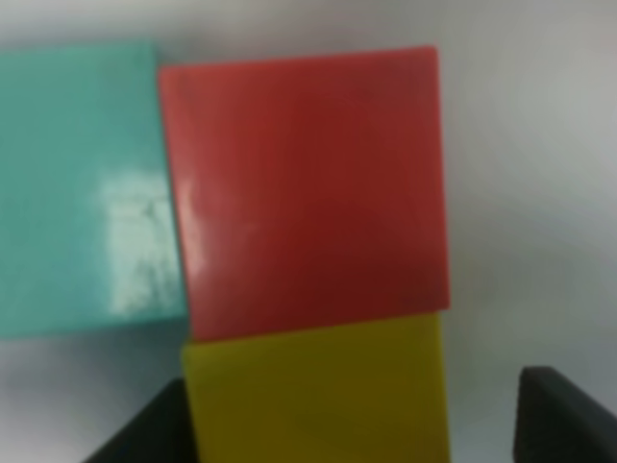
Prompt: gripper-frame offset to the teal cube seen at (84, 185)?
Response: Left: 43 mm, up: 46 mm, back: 5 mm.

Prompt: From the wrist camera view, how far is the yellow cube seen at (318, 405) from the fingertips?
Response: Roughly 22 mm.

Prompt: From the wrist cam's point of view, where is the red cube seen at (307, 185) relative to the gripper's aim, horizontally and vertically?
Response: Left: 8 mm, up: 46 mm.

